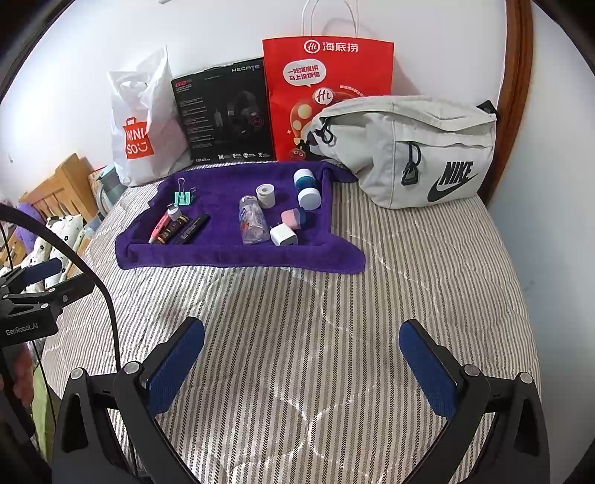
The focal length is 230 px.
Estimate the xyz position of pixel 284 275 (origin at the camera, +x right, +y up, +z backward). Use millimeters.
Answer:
(-24, -29, -296)

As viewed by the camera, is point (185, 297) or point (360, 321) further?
point (185, 297)

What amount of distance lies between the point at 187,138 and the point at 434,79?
59.3cm

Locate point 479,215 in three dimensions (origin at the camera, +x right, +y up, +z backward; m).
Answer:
(0.355, 0.075, -0.354)

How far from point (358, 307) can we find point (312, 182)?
0.212m

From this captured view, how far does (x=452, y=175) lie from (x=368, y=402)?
0.358 meters

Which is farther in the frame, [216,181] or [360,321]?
[216,181]

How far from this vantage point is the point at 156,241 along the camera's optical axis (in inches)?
13.11

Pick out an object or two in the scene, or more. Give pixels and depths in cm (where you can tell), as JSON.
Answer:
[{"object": "grey Nike waist bag", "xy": [409, 149], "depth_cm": 27.8}, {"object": "blue-white container", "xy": [307, 189], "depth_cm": 34.5}, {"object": "clear bottle", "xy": [254, 220]}, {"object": "tape roll", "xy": [266, 194], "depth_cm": 35.1}, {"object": "white charger cube", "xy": [283, 235], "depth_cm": 30.1}, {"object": "purple towel", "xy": [231, 257], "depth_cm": 29.0}]

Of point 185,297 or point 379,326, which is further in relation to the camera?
point 185,297

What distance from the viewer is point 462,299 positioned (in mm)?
254

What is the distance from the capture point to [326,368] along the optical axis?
0.220 m

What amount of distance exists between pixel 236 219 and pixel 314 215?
0.127 meters

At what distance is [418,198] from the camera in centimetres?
33.1

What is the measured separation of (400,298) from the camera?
26.6 cm

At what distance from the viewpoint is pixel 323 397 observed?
201 mm

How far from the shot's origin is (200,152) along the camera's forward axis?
47.0cm

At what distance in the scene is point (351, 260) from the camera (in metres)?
0.286
